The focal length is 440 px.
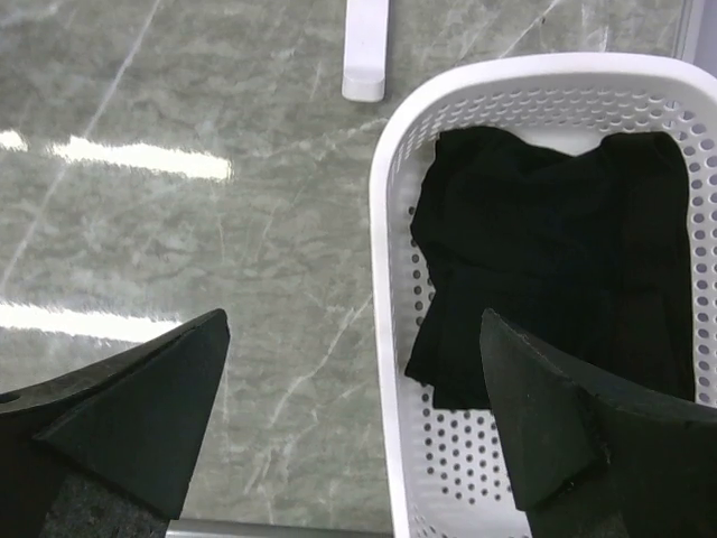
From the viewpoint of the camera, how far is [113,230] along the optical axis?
314mm

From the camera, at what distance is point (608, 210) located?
0.320 meters

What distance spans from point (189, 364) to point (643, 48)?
400 millimetres

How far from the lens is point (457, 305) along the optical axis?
0.996 feet

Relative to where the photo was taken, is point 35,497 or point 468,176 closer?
point 35,497

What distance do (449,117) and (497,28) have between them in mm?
112

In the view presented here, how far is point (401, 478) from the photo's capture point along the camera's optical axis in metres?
0.252

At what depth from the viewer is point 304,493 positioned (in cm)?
34.1

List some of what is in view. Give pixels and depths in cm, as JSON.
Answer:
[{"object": "black underwear", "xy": [560, 258], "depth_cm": 31.4}, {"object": "white perforated basket", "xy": [387, 280], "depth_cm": 24.6}]

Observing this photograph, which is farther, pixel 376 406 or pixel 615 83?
pixel 376 406

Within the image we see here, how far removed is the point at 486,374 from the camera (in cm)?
14.1

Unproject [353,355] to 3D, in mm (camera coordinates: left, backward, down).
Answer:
(10, -337, 68)

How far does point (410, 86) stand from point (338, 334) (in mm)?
193

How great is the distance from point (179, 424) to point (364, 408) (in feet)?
0.796

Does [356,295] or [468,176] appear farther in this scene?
[356,295]

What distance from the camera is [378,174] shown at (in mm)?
243

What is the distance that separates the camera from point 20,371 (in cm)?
31.5

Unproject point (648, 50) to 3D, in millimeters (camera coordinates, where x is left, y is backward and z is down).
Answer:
(-222, -344, -170)
